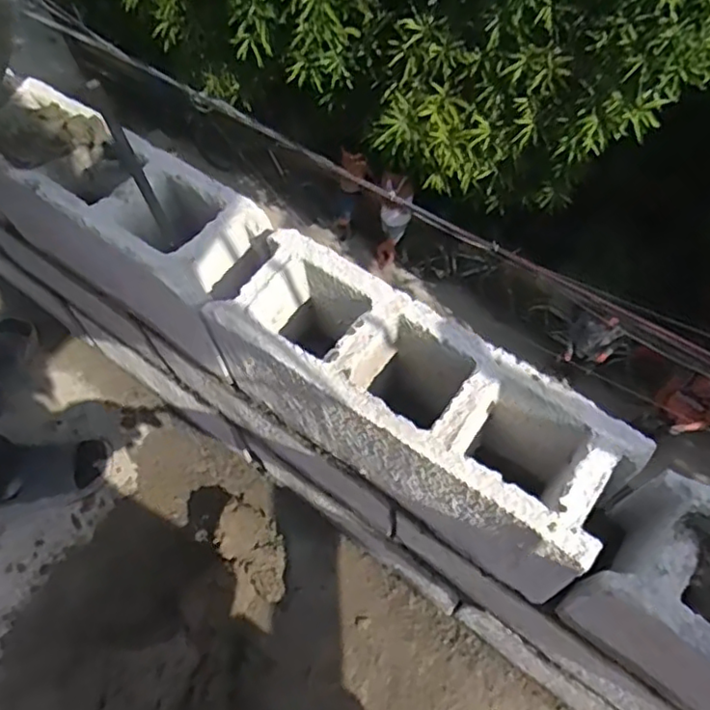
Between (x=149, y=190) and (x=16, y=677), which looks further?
(x=16, y=677)

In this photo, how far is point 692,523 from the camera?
0.472 m

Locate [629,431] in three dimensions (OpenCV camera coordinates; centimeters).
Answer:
(22.0, 6.1, 51.1)

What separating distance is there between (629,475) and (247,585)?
0.698m

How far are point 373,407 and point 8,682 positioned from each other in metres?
0.863

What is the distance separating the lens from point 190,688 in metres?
0.922

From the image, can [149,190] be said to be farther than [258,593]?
No

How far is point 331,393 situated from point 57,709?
765mm

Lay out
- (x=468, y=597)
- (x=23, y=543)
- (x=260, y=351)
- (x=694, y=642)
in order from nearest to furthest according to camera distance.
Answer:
(x=694, y=642)
(x=260, y=351)
(x=468, y=597)
(x=23, y=543)

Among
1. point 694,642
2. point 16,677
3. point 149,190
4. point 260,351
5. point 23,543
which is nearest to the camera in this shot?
point 694,642

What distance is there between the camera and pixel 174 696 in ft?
3.023

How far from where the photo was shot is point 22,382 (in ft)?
4.012

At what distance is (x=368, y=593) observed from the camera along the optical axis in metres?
1.031

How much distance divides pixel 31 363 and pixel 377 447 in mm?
935

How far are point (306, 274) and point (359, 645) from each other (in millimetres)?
659

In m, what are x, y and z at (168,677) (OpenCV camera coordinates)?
(-0.269, 0.464, 0.920)

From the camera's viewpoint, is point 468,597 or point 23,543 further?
point 23,543

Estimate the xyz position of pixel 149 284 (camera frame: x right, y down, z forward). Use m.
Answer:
(-0.218, -0.075, 0.677)

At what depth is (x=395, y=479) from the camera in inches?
24.07

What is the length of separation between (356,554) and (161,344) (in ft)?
1.564

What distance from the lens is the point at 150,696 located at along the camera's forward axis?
917mm

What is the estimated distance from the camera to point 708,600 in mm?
455

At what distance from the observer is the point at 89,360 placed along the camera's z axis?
4.127ft
